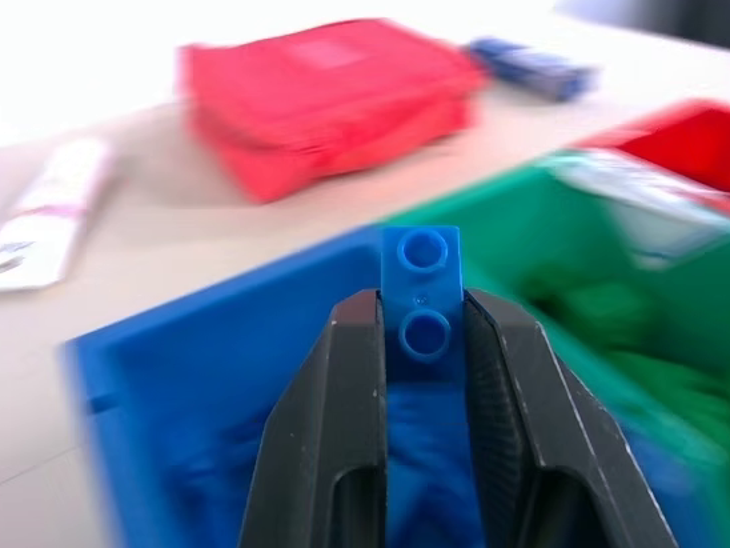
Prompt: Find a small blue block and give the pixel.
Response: [424, 267]

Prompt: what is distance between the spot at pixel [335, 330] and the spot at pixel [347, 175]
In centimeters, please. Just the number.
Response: 37.2

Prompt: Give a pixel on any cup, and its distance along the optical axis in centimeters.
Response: Cup not found

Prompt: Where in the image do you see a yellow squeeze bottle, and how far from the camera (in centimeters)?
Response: No yellow squeeze bottle visible

